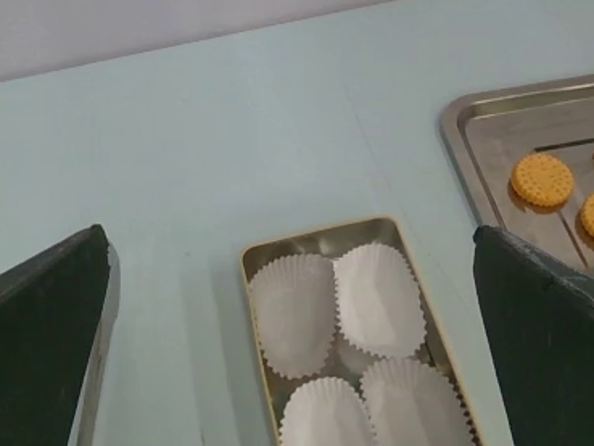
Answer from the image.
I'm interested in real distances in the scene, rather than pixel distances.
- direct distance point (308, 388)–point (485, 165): 9.6 in
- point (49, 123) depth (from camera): 22.5 in
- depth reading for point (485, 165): 20.8 in
